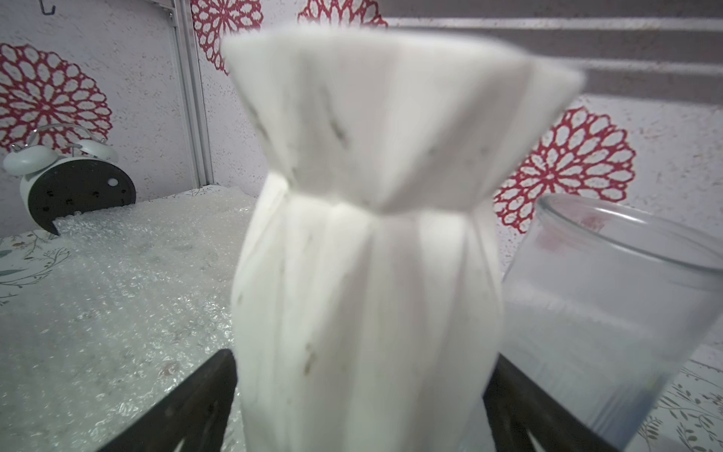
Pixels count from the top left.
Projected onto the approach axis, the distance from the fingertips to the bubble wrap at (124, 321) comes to 14cm.
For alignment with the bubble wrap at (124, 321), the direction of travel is left.
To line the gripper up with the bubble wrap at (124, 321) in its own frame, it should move 26cm to the left and 13cm down.
